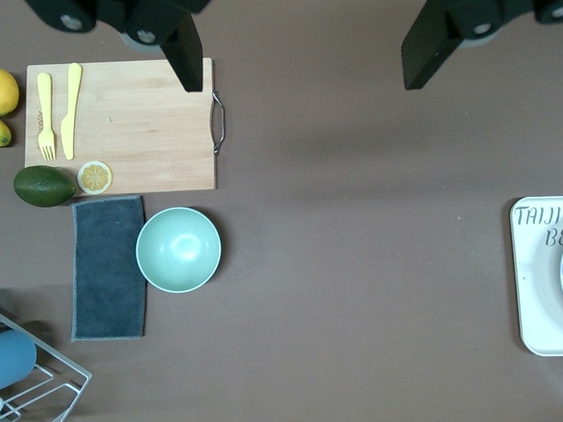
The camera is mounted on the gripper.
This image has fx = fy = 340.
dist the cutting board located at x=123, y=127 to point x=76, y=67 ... 137 mm
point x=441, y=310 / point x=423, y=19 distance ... 554 mm
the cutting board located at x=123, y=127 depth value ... 589 mm
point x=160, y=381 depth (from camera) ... 562 mm
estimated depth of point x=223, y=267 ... 579 mm
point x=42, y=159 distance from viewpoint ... 584 mm
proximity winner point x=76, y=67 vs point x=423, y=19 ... point x=423, y=19
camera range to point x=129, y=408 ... 558 mm
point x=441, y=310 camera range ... 573 mm
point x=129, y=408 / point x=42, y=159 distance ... 448 mm
